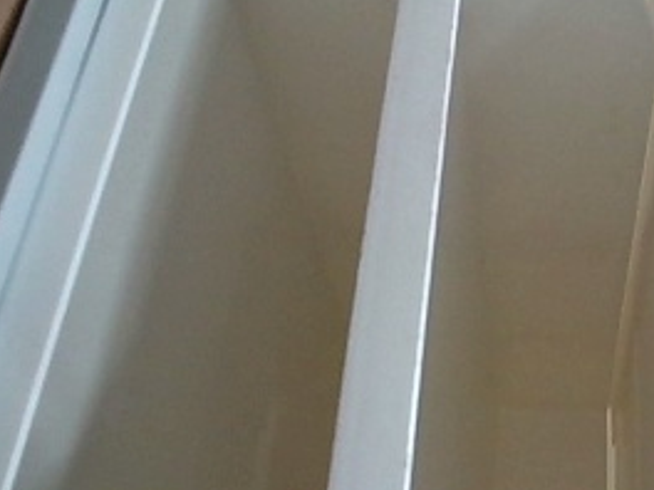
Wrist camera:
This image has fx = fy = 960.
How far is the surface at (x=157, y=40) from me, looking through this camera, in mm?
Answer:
The depth is 221 millimeters.
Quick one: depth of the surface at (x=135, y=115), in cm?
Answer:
It's 21.1 centimeters away.
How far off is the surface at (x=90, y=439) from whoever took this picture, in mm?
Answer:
That's 197 millimeters.
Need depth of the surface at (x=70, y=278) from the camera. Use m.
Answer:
Estimated at 0.185 meters.
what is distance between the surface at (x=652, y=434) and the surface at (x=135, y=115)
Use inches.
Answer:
approx 7.0 inches
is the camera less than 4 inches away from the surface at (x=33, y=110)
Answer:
Nope.
